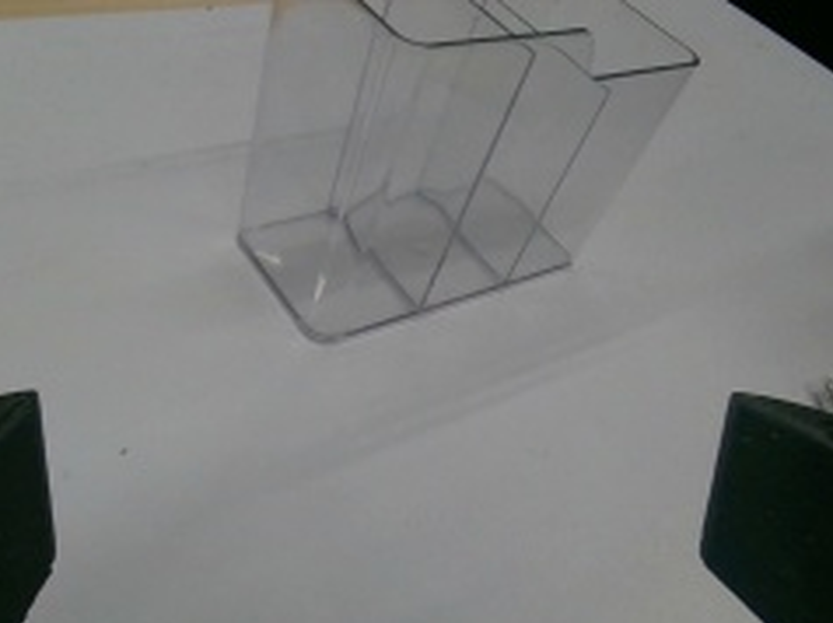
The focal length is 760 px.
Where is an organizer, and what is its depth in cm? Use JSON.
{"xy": [460, 113], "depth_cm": 19.4}
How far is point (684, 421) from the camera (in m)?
0.266
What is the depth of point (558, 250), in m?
0.287
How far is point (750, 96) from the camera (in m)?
0.448
